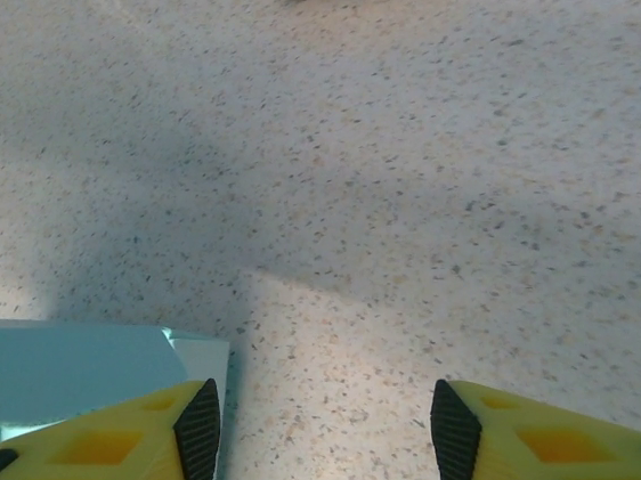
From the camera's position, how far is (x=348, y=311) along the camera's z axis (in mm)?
213

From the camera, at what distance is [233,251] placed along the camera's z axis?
247 mm

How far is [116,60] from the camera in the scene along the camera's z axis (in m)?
0.347

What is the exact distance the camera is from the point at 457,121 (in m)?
0.229

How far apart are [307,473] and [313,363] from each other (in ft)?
0.154

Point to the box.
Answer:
(67, 363)

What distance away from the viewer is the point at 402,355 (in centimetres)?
19.8

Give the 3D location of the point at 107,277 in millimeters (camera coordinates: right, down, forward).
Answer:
(-130, 23, 271)

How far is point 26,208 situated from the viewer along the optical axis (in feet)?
1.052

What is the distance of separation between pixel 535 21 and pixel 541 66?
3.0 cm

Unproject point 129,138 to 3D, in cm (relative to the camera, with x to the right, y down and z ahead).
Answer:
(-13.3, -7.1, 31.0)

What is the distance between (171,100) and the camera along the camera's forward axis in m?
0.308

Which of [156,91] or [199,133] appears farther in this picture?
[156,91]

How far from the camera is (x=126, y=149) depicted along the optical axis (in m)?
0.307

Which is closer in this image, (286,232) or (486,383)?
(486,383)

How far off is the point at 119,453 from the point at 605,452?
73mm

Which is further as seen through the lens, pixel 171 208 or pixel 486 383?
pixel 171 208

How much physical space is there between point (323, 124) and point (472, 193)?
94mm
